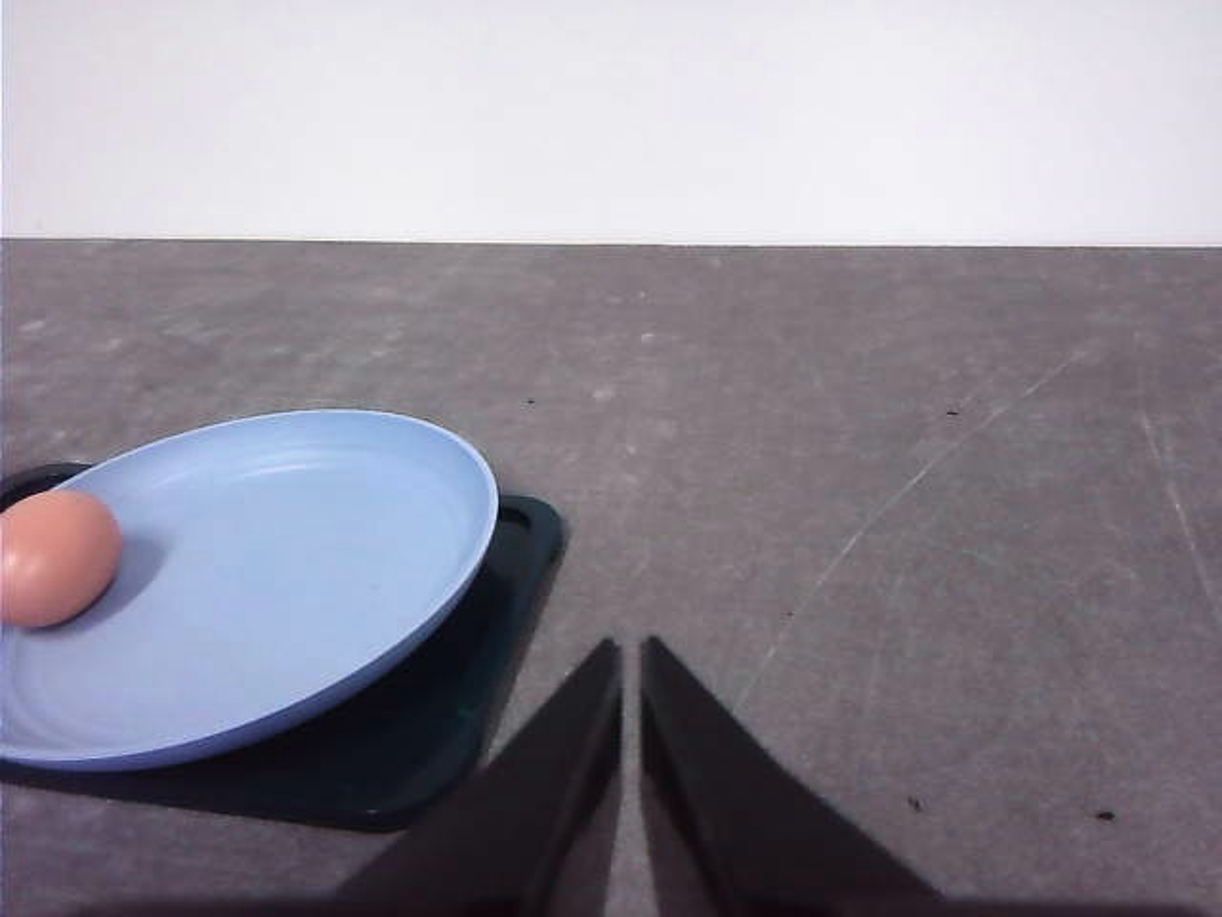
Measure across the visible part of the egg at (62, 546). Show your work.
Physical size ≈ 5.1 cm
Endpoints: (62, 490), (62, 623)
Apparent size = 623 - 490 = 133 px
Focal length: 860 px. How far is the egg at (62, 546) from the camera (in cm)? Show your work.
Depth = focal length * physical size / apparent size = 860 * 5.1 / 133 = 33.0 cm
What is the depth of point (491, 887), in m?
0.07
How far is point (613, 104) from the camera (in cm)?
66.0
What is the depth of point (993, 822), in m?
0.24
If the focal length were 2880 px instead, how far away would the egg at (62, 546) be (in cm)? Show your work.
Depth = focal length * physical size / apparent size = 2880 * 5.1 / 133 = 110.4 cm
